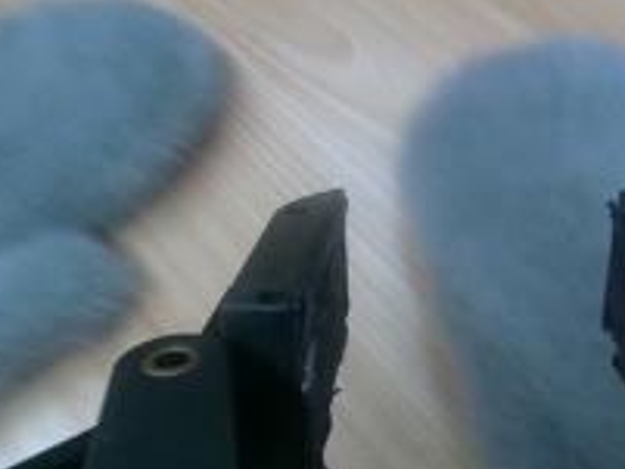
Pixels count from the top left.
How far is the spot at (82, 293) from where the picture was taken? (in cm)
16.9 centimetres.
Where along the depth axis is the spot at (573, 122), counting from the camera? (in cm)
15.6 centimetres.
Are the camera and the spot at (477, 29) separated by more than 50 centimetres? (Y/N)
N.
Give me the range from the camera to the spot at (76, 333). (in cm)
17.2 centimetres.
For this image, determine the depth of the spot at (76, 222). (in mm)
179 millimetres.
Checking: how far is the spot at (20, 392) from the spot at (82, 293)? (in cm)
3.1 centimetres.
